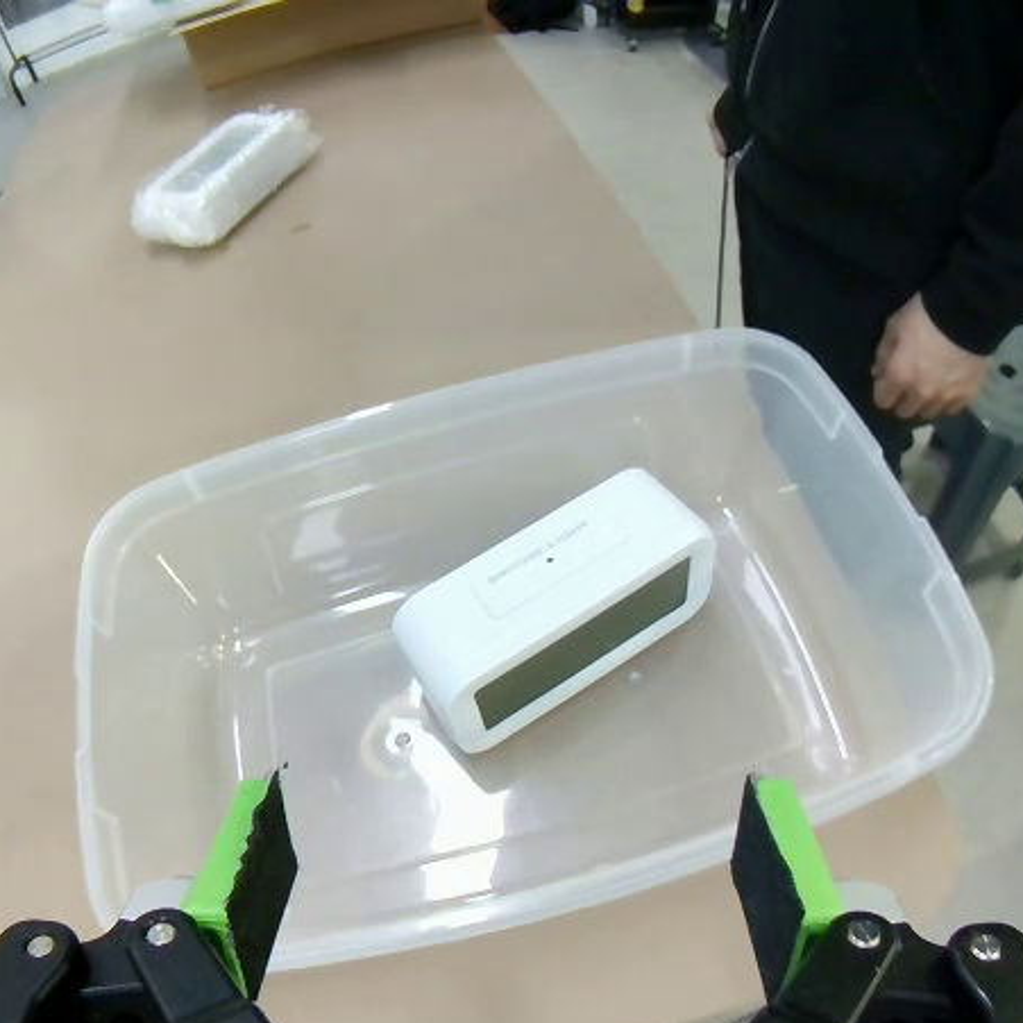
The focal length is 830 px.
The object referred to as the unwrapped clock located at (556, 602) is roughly 13.2 centimetres long.
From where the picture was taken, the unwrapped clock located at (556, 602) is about 32.0 centimetres away.
